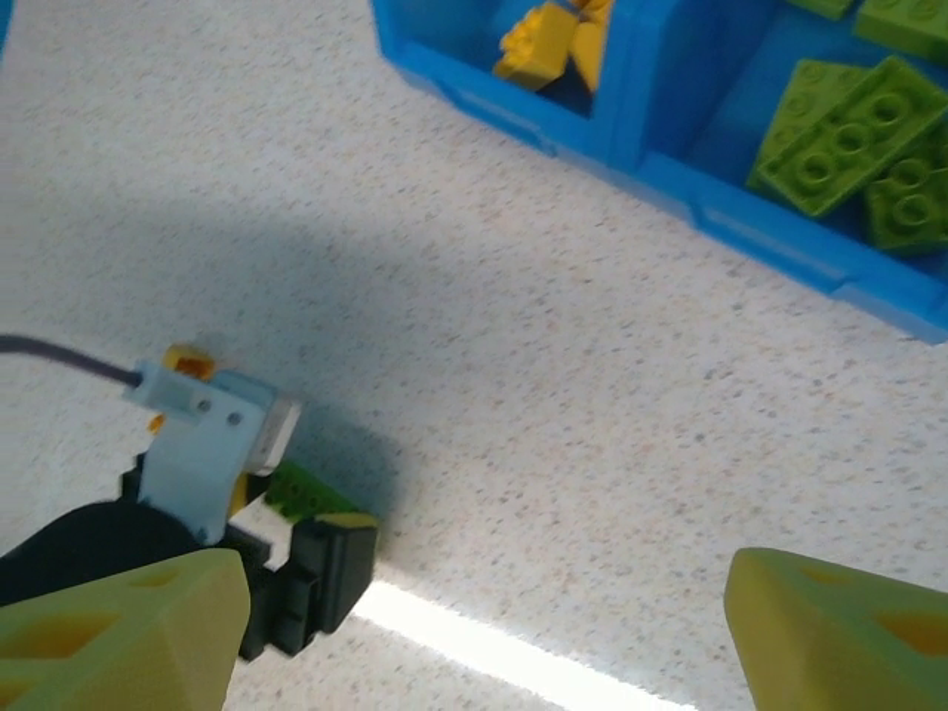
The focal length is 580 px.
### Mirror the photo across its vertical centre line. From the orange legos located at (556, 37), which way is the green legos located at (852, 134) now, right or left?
Left

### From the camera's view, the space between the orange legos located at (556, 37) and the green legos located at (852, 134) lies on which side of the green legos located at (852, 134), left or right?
Left

